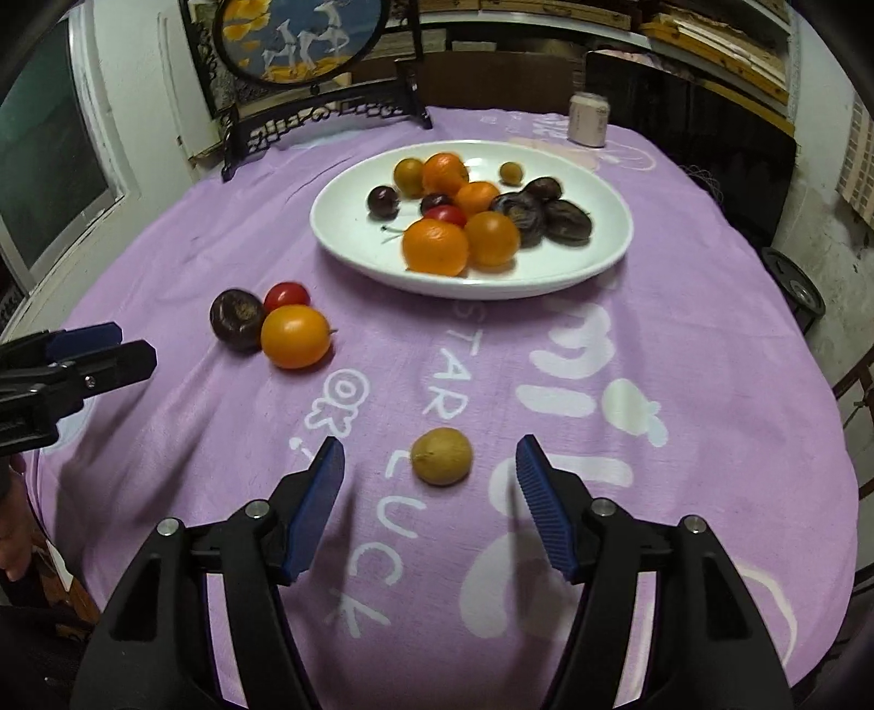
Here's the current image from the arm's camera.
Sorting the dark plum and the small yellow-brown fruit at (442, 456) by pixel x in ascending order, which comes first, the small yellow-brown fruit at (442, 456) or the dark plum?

the dark plum

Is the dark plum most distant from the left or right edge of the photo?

right

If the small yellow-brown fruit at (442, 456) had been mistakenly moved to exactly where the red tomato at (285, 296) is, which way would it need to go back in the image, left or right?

right

